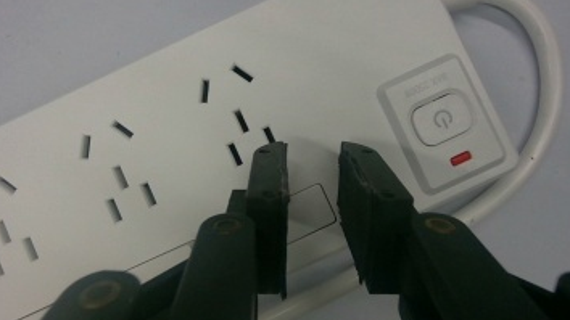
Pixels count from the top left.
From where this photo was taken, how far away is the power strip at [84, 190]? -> 116 millimeters
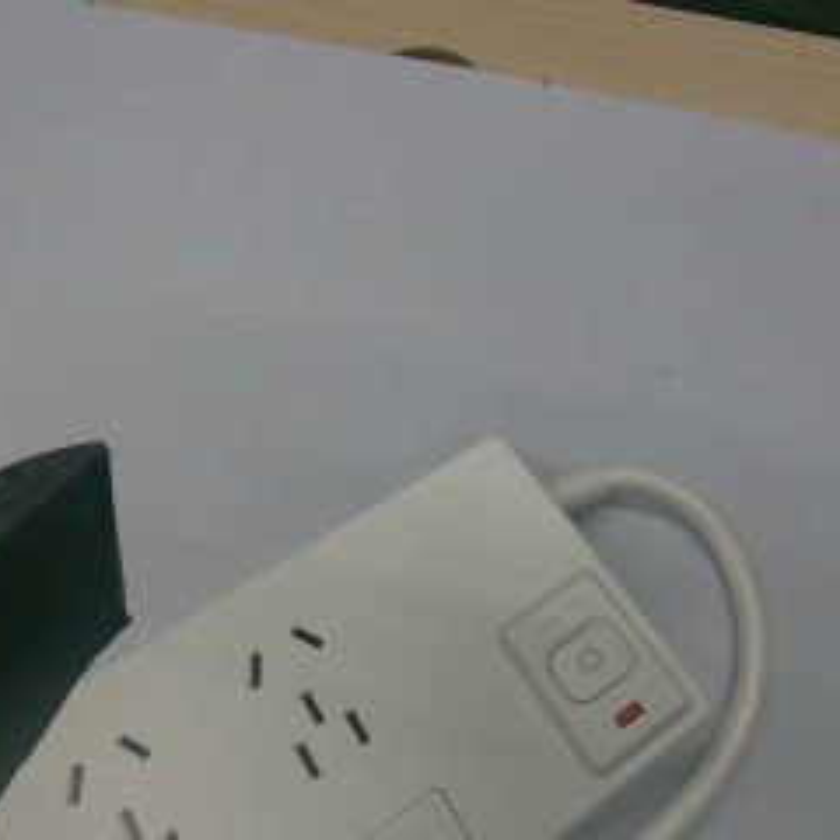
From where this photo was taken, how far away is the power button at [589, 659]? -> 172 millimeters
